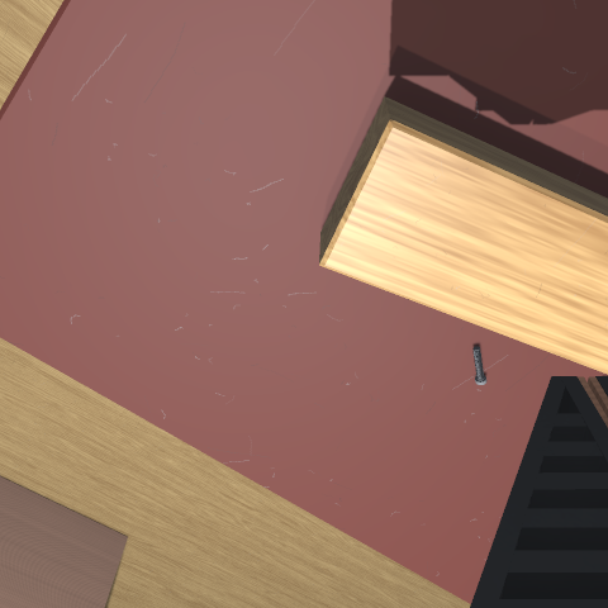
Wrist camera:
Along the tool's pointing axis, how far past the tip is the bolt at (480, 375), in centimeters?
10.9 cm
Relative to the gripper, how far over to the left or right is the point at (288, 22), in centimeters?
5.8 cm left
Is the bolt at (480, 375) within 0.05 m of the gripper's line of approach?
no
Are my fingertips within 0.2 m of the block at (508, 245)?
yes
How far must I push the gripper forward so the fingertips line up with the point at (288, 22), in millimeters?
106 mm
